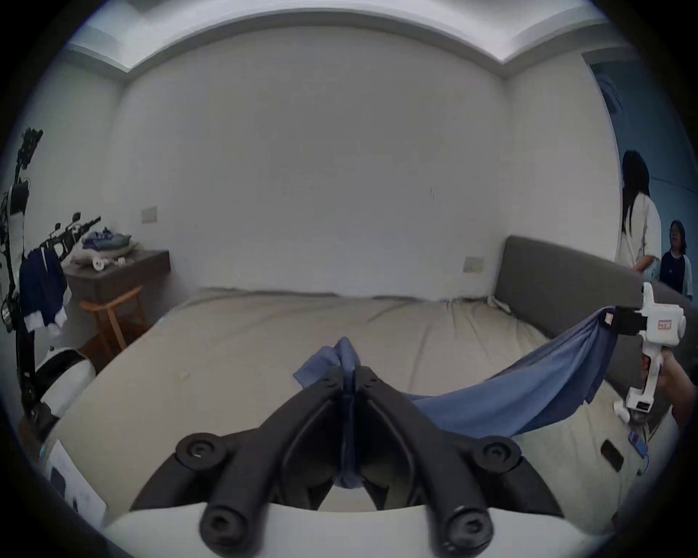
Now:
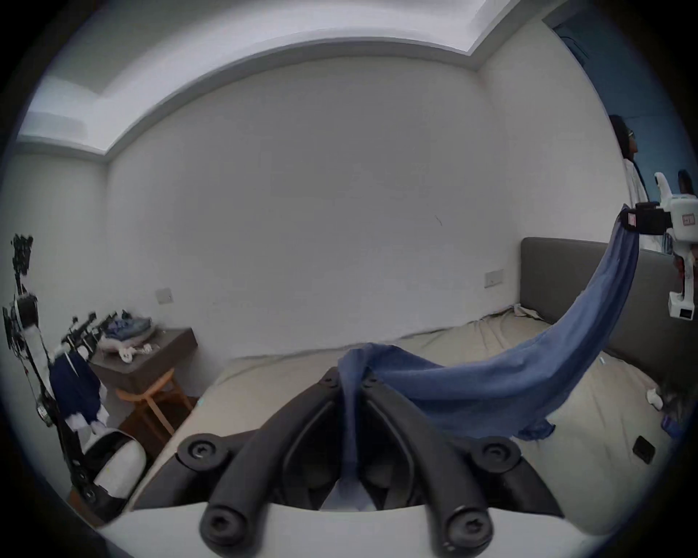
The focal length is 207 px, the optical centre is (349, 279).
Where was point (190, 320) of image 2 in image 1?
[168, 244]
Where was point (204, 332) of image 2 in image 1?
[180, 257]
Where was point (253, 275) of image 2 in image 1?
[242, 203]
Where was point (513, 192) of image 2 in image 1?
[510, 192]
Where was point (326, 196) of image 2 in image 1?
[333, 143]
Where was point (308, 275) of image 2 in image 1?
[296, 213]
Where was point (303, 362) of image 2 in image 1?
[272, 300]
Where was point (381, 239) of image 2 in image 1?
[375, 195]
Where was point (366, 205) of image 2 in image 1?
[369, 160]
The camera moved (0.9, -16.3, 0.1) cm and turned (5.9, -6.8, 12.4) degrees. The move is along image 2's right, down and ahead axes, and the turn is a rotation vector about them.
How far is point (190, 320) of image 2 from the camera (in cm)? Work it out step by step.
Match in image 1: (168, 244)
Lens distortion: too large to triangulate
Depth ~ 109.4 cm
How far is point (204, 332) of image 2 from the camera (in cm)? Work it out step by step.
Match in image 1: (180, 257)
Lens distortion: too large to triangulate
Depth ~ 111.3 cm
